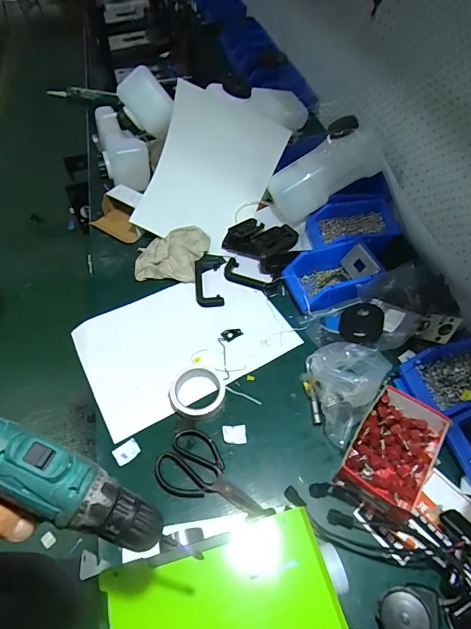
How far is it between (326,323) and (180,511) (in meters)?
0.442

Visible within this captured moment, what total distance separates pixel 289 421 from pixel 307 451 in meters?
0.059

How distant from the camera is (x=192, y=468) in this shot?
636 mm

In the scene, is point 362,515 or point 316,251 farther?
point 316,251

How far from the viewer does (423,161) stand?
0.842m

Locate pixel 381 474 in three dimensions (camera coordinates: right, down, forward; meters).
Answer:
(0.229, 0.249, 0.614)

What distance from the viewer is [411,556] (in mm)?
558

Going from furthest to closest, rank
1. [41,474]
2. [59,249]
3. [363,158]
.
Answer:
[59,249]
[363,158]
[41,474]

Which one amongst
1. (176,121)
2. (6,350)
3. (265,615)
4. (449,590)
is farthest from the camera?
(6,350)

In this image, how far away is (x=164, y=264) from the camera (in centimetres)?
88.3

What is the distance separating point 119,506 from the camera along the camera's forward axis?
1.062 feet

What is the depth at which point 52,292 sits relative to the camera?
5.906 ft

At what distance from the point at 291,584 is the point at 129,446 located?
335mm

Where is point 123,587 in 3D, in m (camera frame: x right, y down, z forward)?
(-0.120, 0.292, 0.421)

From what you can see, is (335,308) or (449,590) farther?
(335,308)

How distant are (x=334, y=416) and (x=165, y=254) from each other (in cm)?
50.7

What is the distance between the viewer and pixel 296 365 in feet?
2.479

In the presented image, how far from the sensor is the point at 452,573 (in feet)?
1.722

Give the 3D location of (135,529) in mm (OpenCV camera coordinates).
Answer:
(-83, 176, 323)

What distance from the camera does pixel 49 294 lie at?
178.2 cm

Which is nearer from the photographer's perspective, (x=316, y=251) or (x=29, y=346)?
(x=316, y=251)

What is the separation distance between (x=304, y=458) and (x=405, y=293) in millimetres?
410

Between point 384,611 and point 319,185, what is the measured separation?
0.799m
